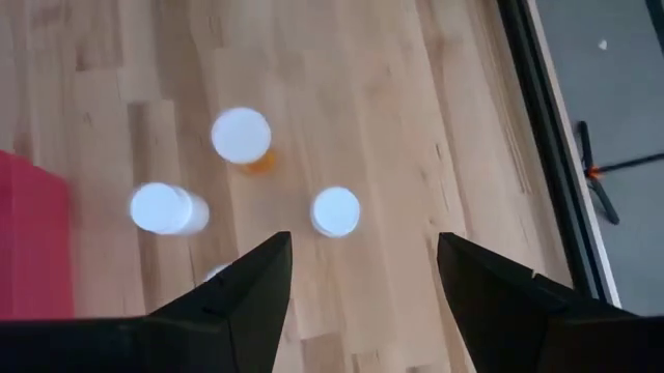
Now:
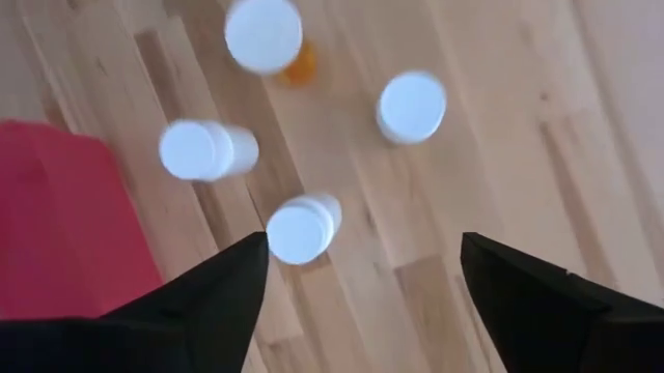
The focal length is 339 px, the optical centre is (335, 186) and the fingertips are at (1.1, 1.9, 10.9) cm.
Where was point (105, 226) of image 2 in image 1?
[42, 257]
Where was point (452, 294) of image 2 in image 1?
[346, 370]
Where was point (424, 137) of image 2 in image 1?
[343, 234]
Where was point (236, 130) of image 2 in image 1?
[195, 198]
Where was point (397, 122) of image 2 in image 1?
[324, 220]
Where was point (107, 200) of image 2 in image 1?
[52, 233]
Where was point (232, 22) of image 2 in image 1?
[221, 122]
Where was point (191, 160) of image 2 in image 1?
[156, 215]
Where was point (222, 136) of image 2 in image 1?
[186, 201]
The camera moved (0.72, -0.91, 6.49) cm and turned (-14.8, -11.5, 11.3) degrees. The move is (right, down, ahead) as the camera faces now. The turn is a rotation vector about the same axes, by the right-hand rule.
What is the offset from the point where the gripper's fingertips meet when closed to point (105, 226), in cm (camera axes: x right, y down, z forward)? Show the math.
Same point in image 1: (42, 257)
Lens distortion: small
Corrected for the turn = (42, 257) rotated by (14.8, 11.5, -11.3) degrees = (160, 206)
Parallax in x = 160 − 105 = 55 px
Pixels from centre = 160 − 335 = -175 px
Depth = (focal length × move right − pixels from centre × move ahead) ÷ parallax = (339 × 0.72 − (-175) × 6.49) ÷ 55 = (244.08 − (-1135.75)) ÷ 55 = 1379.83 ÷ 55 = 25.1 cm
Right of the camera ≈ -17.3 cm
Down from the camera ≈ 3.0 cm
Offset = (right, down, depth) − fingertips = (-17.3, 3.0, 25.1) − (1.1, 1.9, 10.9) = (-18.4, 1.1, 14.2) cm
If I closed now, would that point be between the fingertips? no
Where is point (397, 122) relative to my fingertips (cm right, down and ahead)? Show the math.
Same point in image 1: (324, 220)
Lens distortion: small
Corrected for the turn = (324, 220) rotated by (14.8, 11.5, -11.3) degrees = (391, 127)
Parallax in x = 391 − 397 = -6 px, too small to triangulate
Depth by eye ≈ 18.5 cm
Right of the camera = (x − centre x) × depth ÷ focal length = (397 − 335) × 18.5 ÷ 339 = 3.4 cm
Down from the camera = (y − centre y) × depth ÷ focal length = (122 − 186) × 18.5 ÷ 339 = -3.5 cm
Offset = (right, down, depth) − fingertips = (3.4, -3.5, 18.5) − (1.1, 1.9, 10.9) = (2.3, -5.4, 7.6) cm
If I closed now, would that point be between the fingertips? no
